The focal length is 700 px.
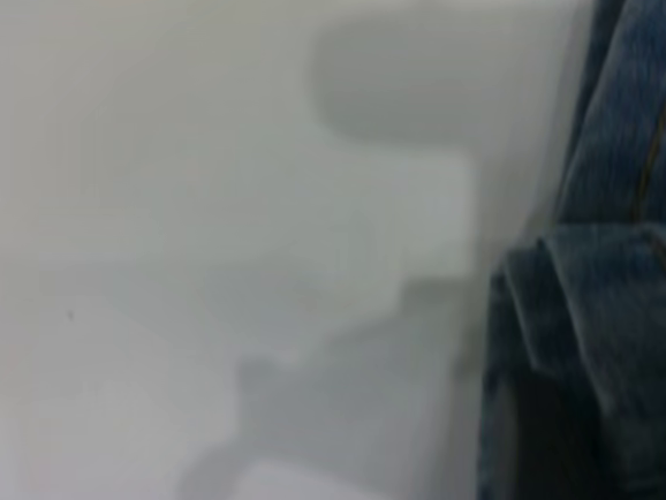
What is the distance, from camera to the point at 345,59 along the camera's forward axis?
0.245 meters

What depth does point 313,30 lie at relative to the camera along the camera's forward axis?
246 millimetres

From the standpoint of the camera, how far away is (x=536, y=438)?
0.100m

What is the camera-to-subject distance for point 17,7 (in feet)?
0.886

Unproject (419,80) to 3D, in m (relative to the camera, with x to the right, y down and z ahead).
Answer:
(0.029, -0.058, 0.240)

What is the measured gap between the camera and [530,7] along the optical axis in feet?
0.769

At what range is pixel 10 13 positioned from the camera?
271 mm

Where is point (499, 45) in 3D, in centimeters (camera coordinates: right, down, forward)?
(5.5, -6.8, 23.5)

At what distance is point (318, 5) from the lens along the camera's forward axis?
247 mm

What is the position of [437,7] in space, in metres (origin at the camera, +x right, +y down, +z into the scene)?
(0.035, -0.081, 0.239)

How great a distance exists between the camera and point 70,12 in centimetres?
26.5

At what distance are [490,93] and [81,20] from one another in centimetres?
15.1

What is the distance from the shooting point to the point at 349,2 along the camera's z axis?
24.5 cm
